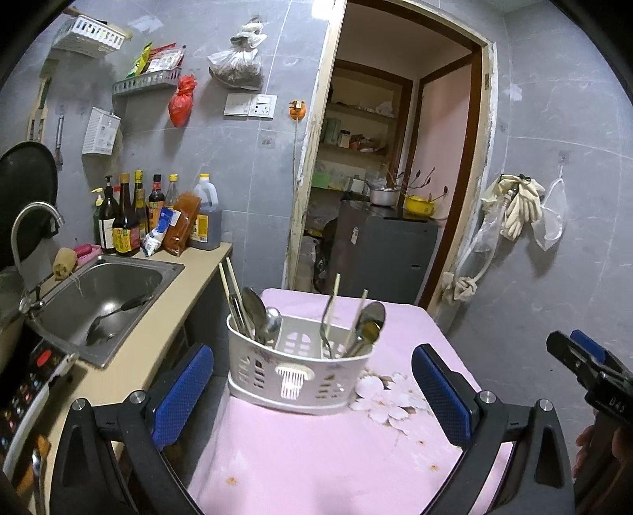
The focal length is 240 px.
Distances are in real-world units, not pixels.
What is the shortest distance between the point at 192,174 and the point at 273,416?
80.3 cm

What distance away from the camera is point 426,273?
1437mm

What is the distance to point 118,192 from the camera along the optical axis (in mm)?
571

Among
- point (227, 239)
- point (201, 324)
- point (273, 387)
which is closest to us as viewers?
point (273, 387)

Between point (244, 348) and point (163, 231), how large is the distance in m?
0.610

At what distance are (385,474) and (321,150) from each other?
2.186 meters

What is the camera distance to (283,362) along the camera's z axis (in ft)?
0.886

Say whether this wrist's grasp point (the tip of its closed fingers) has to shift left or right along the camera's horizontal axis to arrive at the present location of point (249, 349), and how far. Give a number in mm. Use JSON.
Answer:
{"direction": "left", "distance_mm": 75}

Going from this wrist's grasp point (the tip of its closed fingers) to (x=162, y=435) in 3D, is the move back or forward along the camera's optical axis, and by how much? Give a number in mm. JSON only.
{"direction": "back", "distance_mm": 75}

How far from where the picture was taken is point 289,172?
2.547 ft

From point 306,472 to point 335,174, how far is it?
213.8 centimetres

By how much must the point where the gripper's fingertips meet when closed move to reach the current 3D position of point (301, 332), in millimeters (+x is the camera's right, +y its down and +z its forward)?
(-16, 45, 211)

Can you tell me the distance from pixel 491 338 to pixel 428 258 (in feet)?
2.309

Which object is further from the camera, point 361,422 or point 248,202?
point 248,202

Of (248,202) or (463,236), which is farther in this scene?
(463,236)

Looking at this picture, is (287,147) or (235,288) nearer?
(235,288)

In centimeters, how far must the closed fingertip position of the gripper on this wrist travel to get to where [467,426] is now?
9.1

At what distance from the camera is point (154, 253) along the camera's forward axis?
2.242 ft

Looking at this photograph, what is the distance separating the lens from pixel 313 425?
0.305 metres

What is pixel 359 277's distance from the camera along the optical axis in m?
1.393

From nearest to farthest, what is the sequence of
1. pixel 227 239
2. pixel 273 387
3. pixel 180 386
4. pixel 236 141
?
pixel 180 386, pixel 273 387, pixel 236 141, pixel 227 239

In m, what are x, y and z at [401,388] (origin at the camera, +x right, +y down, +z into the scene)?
(0.162, 0.203, 0.390)

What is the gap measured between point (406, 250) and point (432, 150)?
31.72 inches

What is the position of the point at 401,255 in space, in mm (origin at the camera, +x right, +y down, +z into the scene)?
(518, -120, 1357)

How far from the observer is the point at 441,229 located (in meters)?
1.304

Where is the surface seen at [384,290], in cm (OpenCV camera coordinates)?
(44.3, 9.0, 145.5)

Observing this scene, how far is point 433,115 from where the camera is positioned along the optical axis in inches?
53.76
